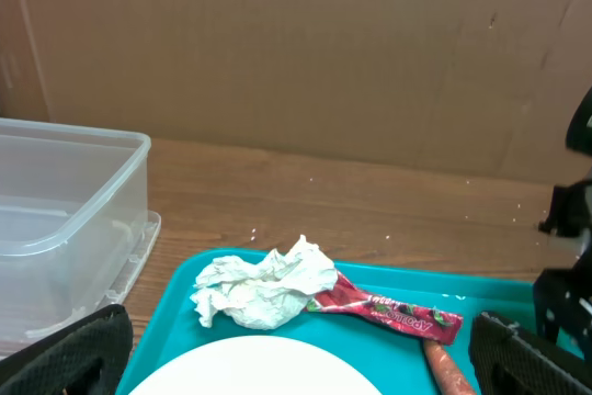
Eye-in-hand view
How far laterally do the gripper fingers have to travel to be aligned with the red wrapper?
Answer:
10.0 cm to the right
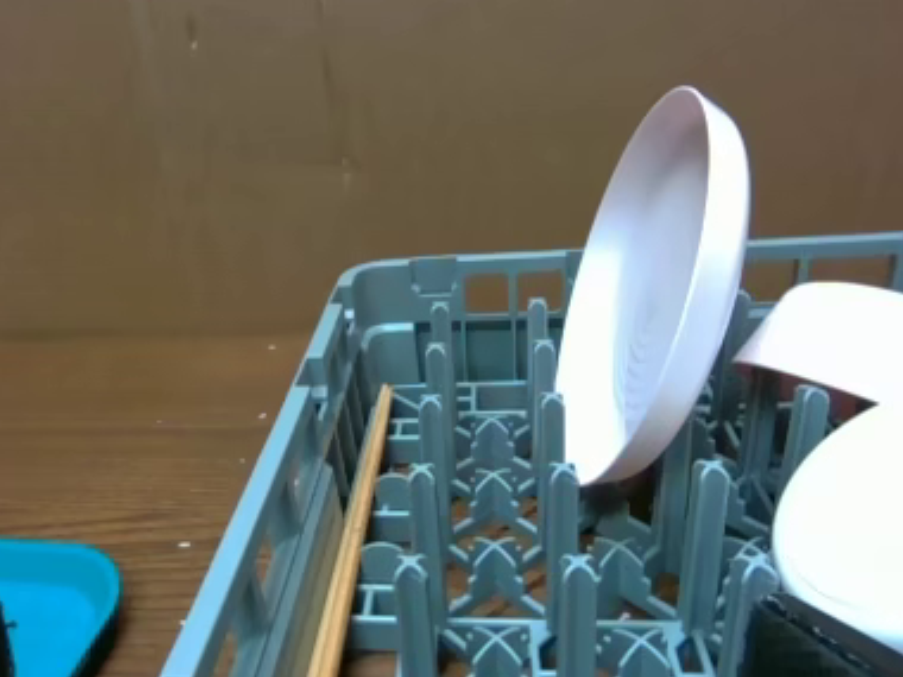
How far laterally do the gripper fingers have to travel to be aligned with the dish rack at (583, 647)?
Answer:
6.6 cm to the right
